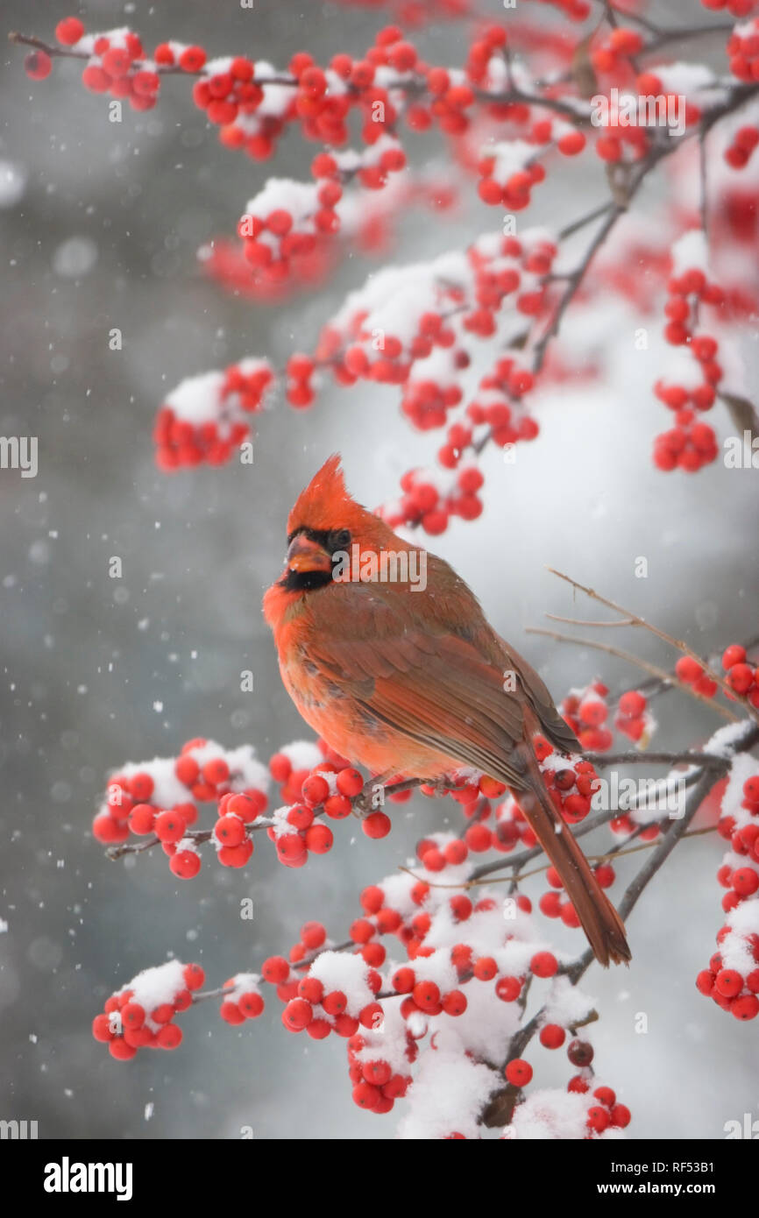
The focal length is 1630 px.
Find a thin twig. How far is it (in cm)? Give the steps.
Position in the image: (634, 662)
Opposite edges: (525, 627), (737, 718)
Span in the image = √((737 − 525)² + (718 − 627)²) = 231 px
Real span ≈ 7.8 cm
Distance = focal length × real span / span in the image = 1630 × 7.8 / 231 = 55.0 cm
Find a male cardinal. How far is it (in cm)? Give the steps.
Position in the image: (417, 678)
Opposite edges: (289, 518), (628, 956)
Span in the image = √((628 − 289)² + (956 − 518)²) = 554 px
Real span ≈ 20.8 cm
Distance = focal length × real span / span in the image = 1630 × 20.8 / 554 = 61.2 cm
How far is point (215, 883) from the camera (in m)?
0.81
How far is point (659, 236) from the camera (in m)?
0.73
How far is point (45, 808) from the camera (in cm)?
77.8
